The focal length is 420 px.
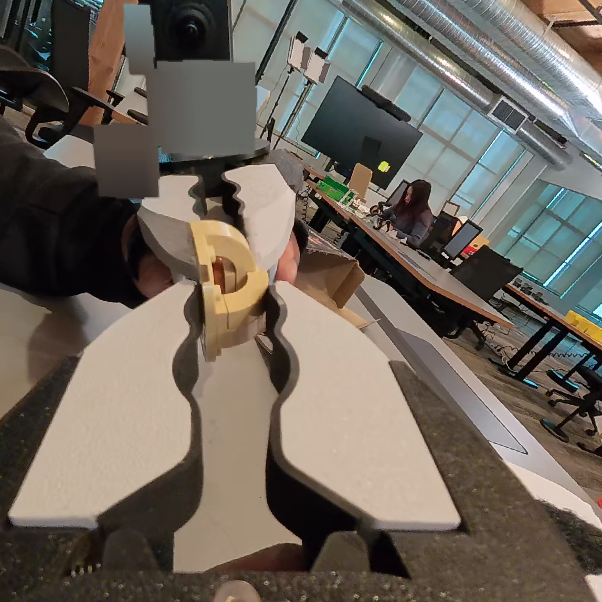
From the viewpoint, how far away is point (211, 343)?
5.13 inches

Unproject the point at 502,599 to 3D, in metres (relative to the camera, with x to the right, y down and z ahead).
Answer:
(0.025, 0.039, 0.058)

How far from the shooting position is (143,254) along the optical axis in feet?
0.848

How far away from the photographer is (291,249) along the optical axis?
0.214m

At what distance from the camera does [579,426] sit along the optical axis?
4.613 meters

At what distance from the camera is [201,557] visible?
0.201m

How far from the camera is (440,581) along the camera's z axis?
0.058 m

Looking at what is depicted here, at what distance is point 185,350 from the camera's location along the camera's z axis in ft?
0.309

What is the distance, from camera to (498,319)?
2.818m

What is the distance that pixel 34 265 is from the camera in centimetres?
29.0
